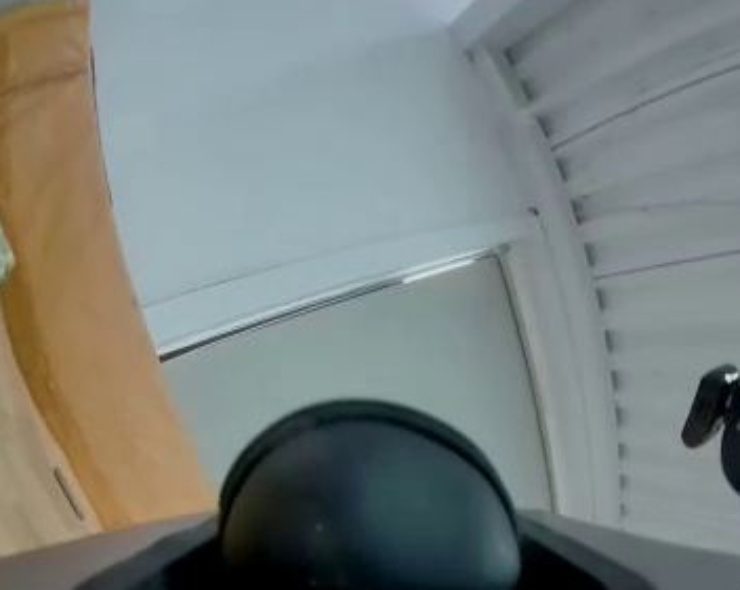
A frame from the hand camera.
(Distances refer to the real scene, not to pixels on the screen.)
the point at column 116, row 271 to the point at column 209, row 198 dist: 11.7 inches
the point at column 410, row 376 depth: 46.0 inches
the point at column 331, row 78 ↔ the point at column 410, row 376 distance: 44.8 inches
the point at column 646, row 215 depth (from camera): 49.1 inches
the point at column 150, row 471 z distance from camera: 20.6 inches
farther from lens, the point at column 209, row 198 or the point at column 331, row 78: the point at column 331, row 78
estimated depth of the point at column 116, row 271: 23.1 inches
